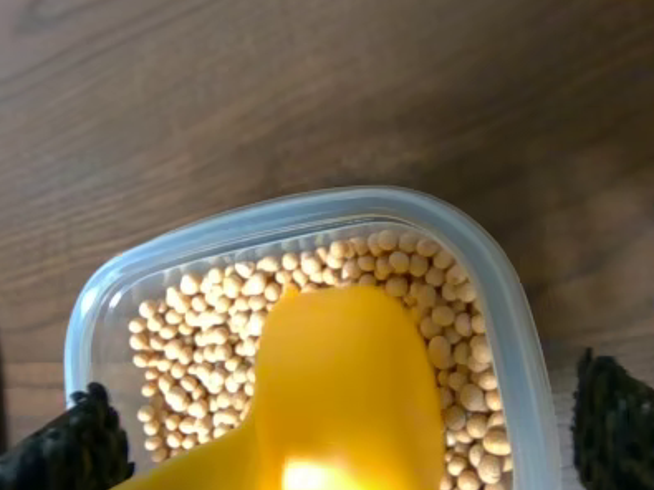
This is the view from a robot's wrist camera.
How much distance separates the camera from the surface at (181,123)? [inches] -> 10.8 inches
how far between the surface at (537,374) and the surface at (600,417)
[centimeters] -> 4.9 centimeters
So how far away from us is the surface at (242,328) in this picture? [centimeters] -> 19.5 centimeters
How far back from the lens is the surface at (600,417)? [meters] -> 0.081 meters
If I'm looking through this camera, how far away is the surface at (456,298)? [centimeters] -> 15.9 centimeters
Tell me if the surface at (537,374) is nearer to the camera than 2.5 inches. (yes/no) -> No
